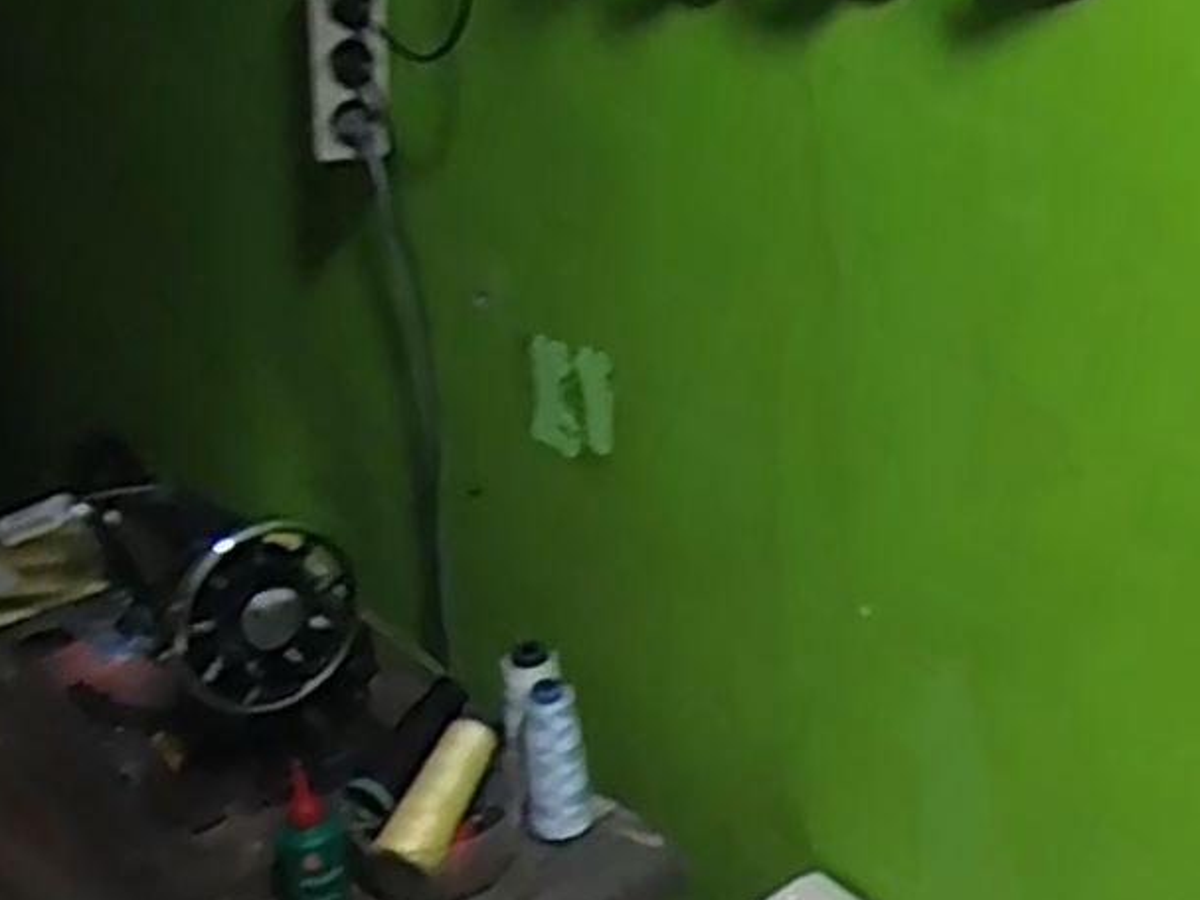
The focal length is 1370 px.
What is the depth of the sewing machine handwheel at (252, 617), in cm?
95.3
